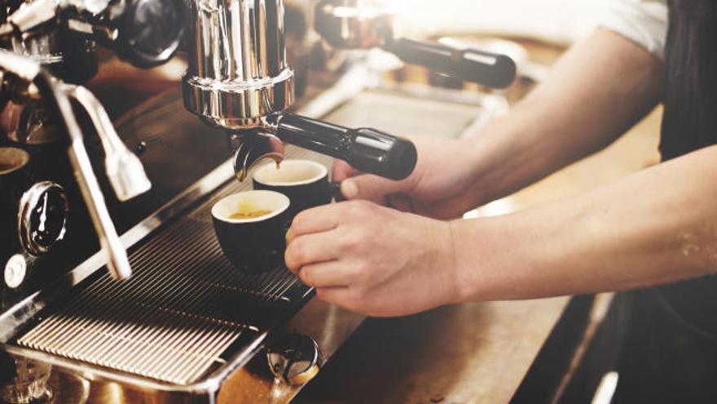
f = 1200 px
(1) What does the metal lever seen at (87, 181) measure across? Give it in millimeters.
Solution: 13 mm
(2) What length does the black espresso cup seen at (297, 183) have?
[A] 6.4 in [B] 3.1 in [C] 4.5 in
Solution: B
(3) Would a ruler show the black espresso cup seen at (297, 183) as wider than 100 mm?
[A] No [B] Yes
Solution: A
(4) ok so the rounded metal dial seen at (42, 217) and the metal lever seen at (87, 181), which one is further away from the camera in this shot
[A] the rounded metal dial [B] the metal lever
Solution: A
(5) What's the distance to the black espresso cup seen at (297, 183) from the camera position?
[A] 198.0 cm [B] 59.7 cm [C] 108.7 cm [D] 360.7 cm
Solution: C
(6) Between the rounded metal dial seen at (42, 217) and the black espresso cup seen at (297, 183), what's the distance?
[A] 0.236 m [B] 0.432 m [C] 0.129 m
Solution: A
